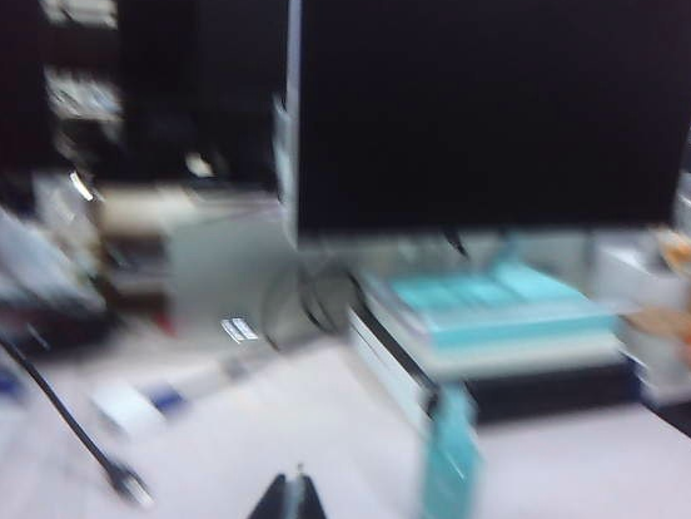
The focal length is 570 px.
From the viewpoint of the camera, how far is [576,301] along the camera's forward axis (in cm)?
69.0

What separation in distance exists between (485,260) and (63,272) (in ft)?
1.82

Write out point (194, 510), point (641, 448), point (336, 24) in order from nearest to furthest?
point (194, 510), point (336, 24), point (641, 448)

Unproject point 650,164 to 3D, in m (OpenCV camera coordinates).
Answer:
(0.371, -0.115, 0.695)

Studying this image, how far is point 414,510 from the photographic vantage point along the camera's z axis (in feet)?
1.57

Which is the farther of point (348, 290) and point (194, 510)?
point (348, 290)

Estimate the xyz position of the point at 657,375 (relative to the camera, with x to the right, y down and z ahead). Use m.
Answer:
(0.381, 0.141, 0.695)

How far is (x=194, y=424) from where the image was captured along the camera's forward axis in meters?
0.57

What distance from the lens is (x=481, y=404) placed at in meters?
0.59

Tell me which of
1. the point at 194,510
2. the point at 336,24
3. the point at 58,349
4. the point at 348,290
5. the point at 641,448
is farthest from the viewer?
the point at 348,290

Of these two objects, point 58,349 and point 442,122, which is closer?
point 442,122

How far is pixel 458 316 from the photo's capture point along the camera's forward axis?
0.62 meters

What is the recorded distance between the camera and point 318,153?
0.55 meters

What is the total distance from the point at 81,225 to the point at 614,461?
2.810 feet

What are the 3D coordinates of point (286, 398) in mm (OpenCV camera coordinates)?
(-66, 154, 630)

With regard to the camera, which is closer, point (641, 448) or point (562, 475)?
point (562, 475)

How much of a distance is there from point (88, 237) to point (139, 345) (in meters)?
0.28

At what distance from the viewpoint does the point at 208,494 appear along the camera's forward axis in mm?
482

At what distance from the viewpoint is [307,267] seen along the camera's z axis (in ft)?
2.43

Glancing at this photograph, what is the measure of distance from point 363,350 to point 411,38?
37.6cm

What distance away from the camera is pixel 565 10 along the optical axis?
0.59 metres

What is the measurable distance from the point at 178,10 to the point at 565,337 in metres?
0.63

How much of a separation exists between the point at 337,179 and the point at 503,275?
0.32 meters
